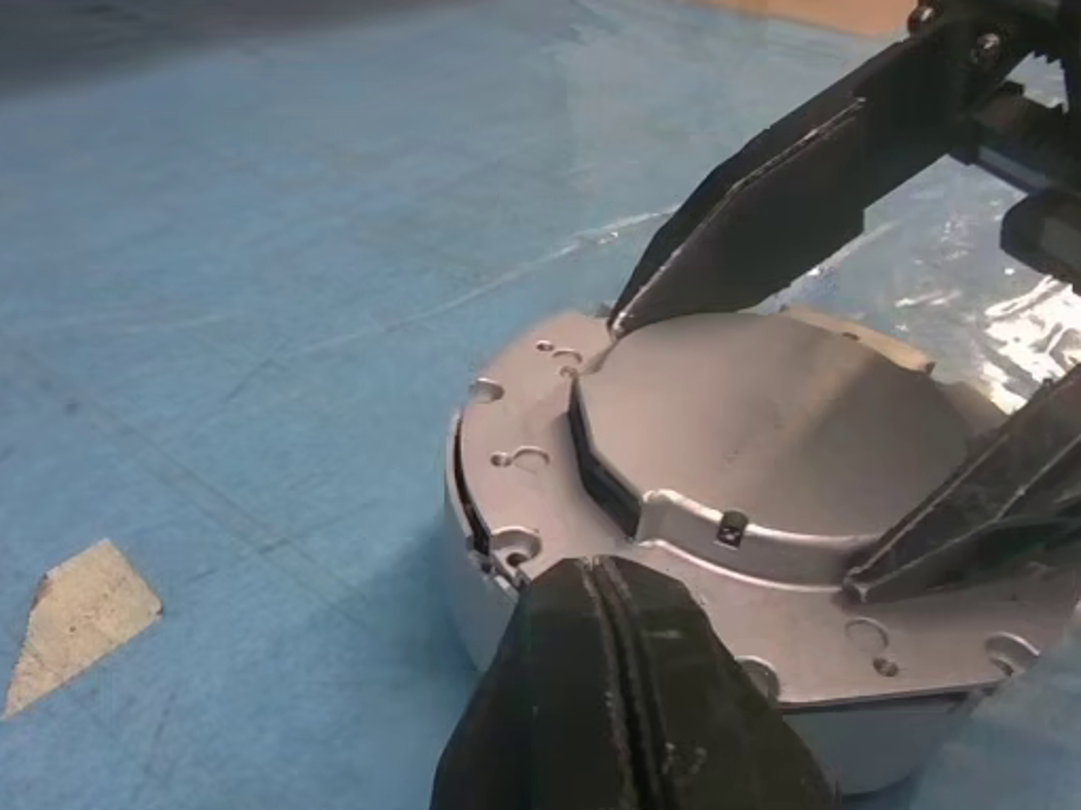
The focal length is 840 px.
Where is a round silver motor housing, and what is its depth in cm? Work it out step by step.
Location: (735, 451)
Edge pixels: (456, 422), (1060, 631)
Span in the image = sqrt((1060 - 456)**2 + (631 - 422)**2) = 639 px
Real span ~ 8.5 cm
Depth = focal length * real span / span in the image = 840 * 8.5 / 639 = 11.2 cm
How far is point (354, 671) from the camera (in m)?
0.134
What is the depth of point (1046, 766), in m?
0.123
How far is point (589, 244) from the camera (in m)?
0.255
